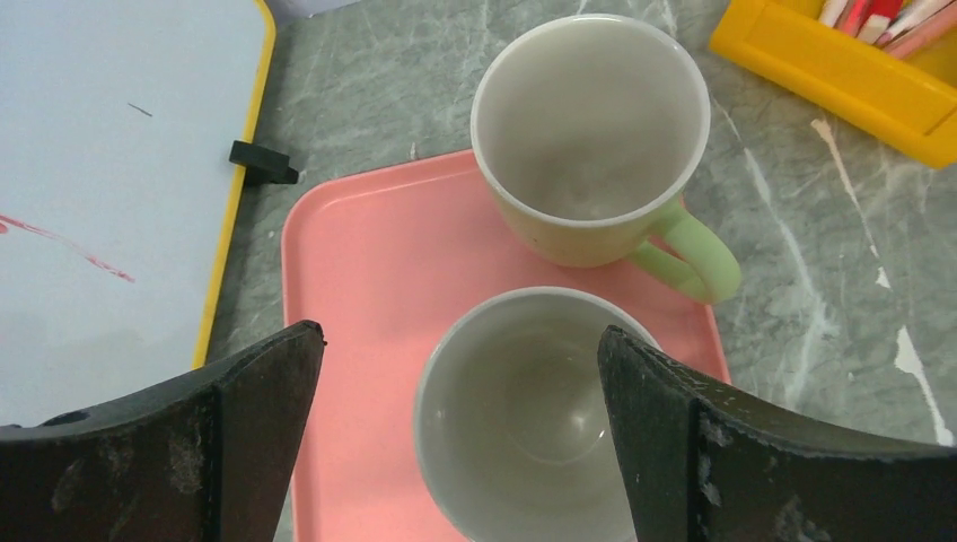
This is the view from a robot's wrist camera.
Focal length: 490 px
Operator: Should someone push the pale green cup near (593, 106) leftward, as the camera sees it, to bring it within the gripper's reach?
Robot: Yes.
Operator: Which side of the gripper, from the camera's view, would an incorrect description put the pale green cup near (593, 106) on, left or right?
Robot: Left.
